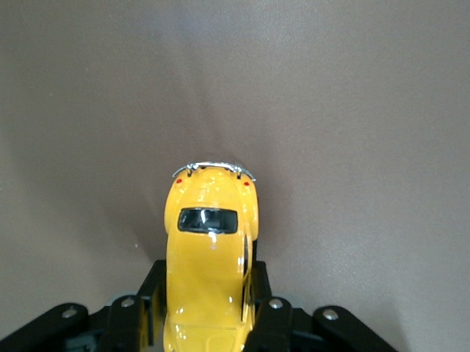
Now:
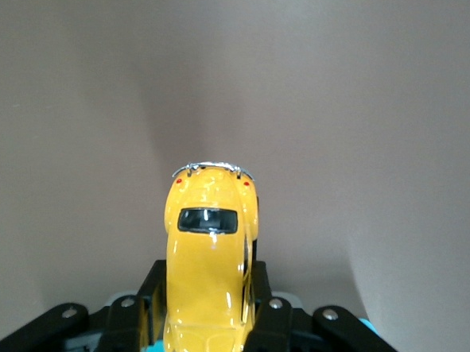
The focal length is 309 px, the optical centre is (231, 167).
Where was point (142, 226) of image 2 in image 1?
[26, 292]
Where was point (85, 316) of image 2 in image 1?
on the gripper
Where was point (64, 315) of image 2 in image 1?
on the gripper
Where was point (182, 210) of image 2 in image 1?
moved
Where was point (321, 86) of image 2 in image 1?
[324, 7]
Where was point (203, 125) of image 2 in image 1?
[113, 101]
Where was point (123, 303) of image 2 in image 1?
on the gripper
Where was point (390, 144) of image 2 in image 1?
[459, 106]
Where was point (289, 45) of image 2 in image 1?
out of view
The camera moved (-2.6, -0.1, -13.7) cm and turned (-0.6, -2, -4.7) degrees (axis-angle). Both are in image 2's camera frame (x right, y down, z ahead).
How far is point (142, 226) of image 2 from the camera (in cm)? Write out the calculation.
Same point in image 1: (26, 292)
Lens distortion: small
Without the rotation = (26, 292) rotated by (0.6, 2, 4.7) degrees = (33, 269)
Disparity in x = 33 - 142 = -109 px
Pixels from centre = 33 - 231 = -198 px
Depth = (focal length * move right - pixels from centre * move ahead) / disparity = (309 * (-2.6) - (-198) * (-13.7)) / (-109) = (-803.4 - 2712.6) / (-109) = -3516 / (-109) = 32.3 cm
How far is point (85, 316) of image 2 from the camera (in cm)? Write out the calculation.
Same point in image 1: it moves with the camera, so can't triangulate
Depth by eye ≈ 11.0 cm
